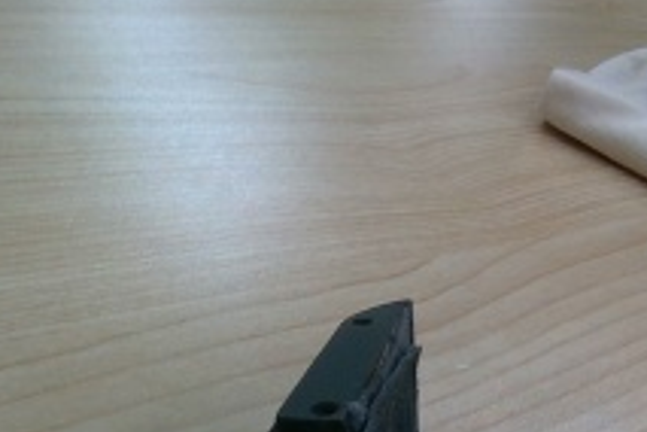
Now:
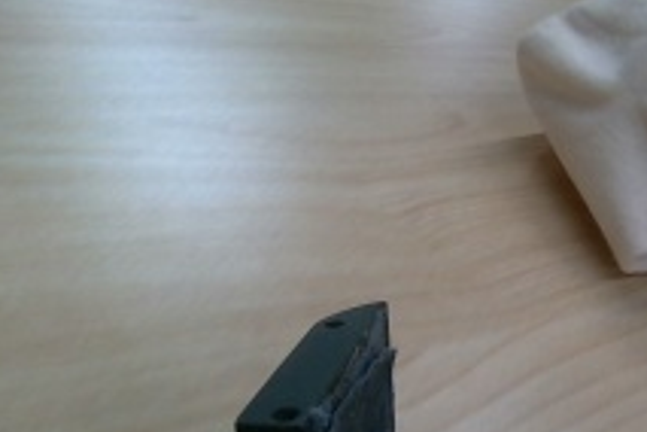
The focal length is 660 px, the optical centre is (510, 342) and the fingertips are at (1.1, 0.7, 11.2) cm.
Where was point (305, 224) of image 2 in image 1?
[323, 162]
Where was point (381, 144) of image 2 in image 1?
[388, 92]
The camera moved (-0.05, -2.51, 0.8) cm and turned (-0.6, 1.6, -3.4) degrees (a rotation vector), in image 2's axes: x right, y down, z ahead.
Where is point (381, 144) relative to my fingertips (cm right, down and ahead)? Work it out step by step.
Same point in image 1: (388, 92)
Lens distortion: small
Without the rotation = (388, 92) rotated by (0.6, -1.6, 3.4) degrees = (384, 75)
Shift in y = 75 - 144 = -69 px
Pixels from centre = 75 - 342 = -267 px
Depth = (focal length * move down - pixels from centre * move ahead) / shift = (660 * (-2.51) - (-267) * 0.8) / (-69) = (-1656.6 - (-213.6)) / (-69) = -1443 / (-69) = 20.9 cm
Right of the camera = (x - centre x) * depth / focal length = (381 - 510) * 20.9 / 660 = -4.1 cm
Down from the camera = (y - centre y) * depth / focal length = (144 - 342) * 20.9 / 660 = -6.3 cm
Offset = (right, down, depth) - fingertips = (-4.1, -6.3, 20.9) - (1.1, 0.7, 11.2) = (-5.2, -7.0, 9.7) cm
Between the fingers? no
